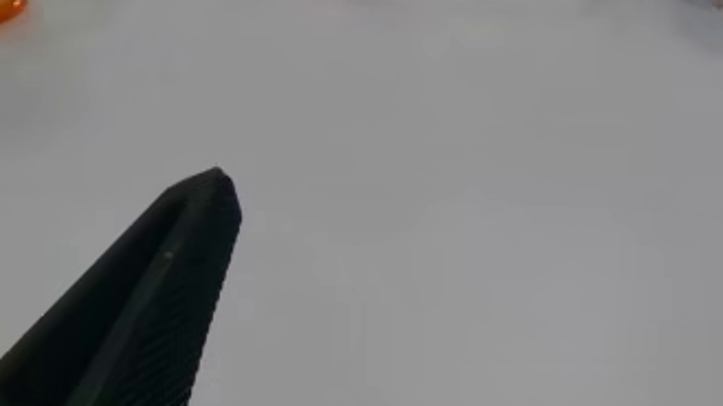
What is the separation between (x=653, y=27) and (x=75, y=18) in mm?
361

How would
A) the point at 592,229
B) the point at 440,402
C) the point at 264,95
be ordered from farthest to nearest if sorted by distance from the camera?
the point at 264,95, the point at 592,229, the point at 440,402

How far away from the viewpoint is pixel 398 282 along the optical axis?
294 mm

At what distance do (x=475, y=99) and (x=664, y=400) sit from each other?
0.20m

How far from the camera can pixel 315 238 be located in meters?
0.32

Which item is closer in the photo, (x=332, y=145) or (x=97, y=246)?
(x=97, y=246)

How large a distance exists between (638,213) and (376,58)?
0.600ft

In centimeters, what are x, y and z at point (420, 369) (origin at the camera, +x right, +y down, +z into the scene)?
(2.2, 6.2, 26.2)

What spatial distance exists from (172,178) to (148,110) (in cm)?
6.0

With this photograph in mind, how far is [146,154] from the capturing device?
1.193 ft

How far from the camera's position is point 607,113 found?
1.231 feet

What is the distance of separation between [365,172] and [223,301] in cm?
9.6

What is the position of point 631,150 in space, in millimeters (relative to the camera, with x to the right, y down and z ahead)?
(138, -27, 350)

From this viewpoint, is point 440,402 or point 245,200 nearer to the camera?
point 440,402

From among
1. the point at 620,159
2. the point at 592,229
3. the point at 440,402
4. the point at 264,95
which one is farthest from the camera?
the point at 264,95

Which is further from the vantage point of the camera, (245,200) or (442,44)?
(442,44)

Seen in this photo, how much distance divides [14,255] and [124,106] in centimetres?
10.9

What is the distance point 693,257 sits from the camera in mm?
295

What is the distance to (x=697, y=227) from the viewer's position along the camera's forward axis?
30.8 cm

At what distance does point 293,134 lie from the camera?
37.0 centimetres

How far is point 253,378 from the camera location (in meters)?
0.26

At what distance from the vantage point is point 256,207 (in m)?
0.33

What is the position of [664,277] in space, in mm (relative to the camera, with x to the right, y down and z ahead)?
(128, 32, 287)
